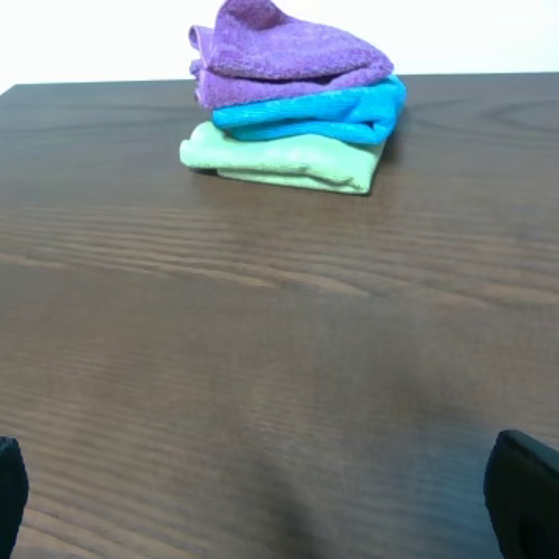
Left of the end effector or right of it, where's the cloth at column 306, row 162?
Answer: right
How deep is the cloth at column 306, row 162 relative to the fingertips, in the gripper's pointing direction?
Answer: 12 in
